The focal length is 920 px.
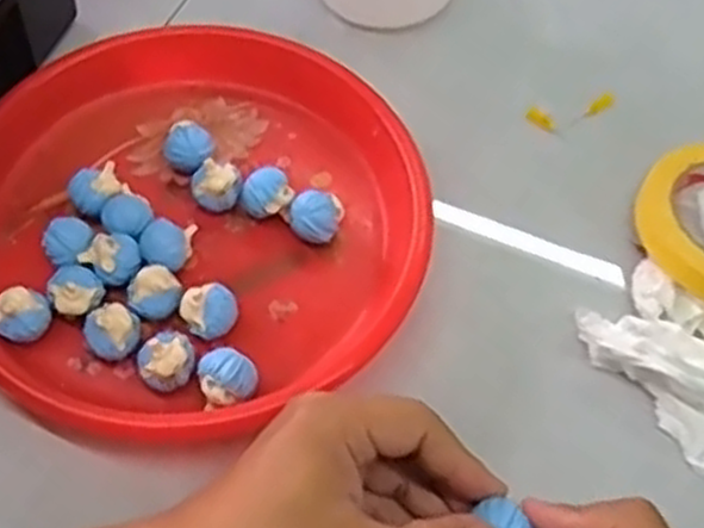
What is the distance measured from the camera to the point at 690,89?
58.5cm

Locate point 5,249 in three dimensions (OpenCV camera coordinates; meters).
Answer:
(-0.187, -0.007, 0.478)

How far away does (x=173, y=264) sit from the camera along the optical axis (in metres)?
0.473

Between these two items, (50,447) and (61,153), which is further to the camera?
(61,153)

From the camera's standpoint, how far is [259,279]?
1.604 feet

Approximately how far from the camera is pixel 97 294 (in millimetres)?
460

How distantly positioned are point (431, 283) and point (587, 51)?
7.93 inches

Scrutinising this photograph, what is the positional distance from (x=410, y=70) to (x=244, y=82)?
0.105 m

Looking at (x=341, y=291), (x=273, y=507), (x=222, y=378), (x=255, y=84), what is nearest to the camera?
(x=273, y=507)

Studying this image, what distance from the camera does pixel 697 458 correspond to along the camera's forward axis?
451 mm

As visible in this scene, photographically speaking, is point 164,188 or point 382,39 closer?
point 164,188

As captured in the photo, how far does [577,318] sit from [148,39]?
289mm

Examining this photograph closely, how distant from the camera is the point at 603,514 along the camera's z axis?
0.357 m

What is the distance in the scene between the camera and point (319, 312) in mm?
480

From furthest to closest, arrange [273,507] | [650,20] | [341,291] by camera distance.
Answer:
[650,20] > [341,291] > [273,507]

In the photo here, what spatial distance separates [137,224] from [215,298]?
64mm

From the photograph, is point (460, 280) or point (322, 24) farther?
point (322, 24)

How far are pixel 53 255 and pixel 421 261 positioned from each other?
19.0cm

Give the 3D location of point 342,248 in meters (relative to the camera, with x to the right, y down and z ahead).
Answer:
(-0.006, -0.009, 0.504)

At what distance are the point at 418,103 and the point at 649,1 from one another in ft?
0.599

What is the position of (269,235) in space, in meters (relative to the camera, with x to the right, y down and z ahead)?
(-0.046, -0.016, 0.503)

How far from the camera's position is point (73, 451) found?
432 mm

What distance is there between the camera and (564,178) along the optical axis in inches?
21.34
